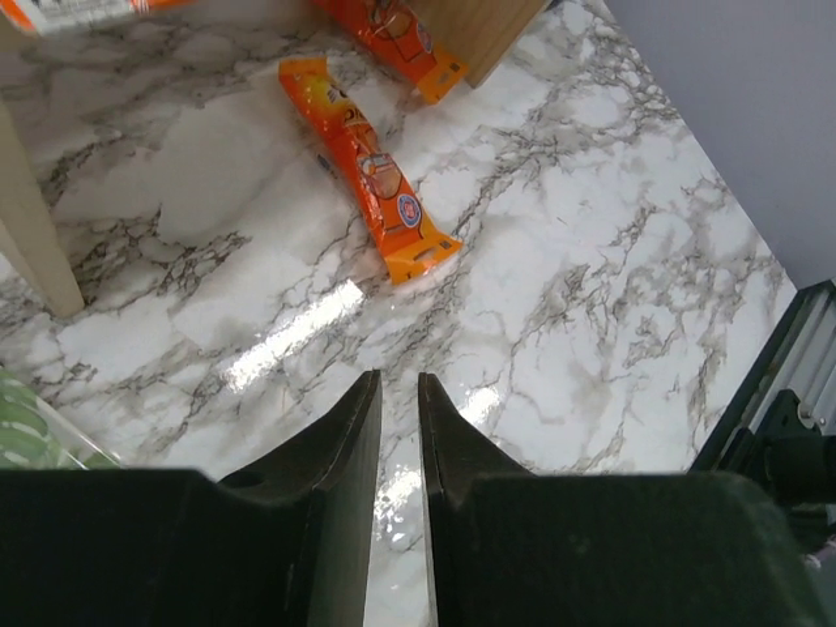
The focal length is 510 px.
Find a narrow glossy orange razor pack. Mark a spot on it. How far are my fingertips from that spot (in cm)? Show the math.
Where the fingertips would meet: pixel (399, 384), depth ≈ 14.9 cm
Narrow glossy orange razor pack: pixel (410, 242), depth ≈ 37.4 cm
Forward = object depth - fingertip depth = 37.4 - 14.9 = 22.5 cm
Right of the fingertips ≈ -0.1 cm
Down from the fingertips ≈ -7.5 cm
Distance = √(forward² + right² + down²) = √(22.5² + (-0.1)² + (-7.5)²) = 23.7 cm
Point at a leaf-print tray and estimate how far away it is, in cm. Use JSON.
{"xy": [39, 440], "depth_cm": 26.1}
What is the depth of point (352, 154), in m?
0.355
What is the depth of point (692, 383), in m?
0.507
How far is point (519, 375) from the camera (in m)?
0.414
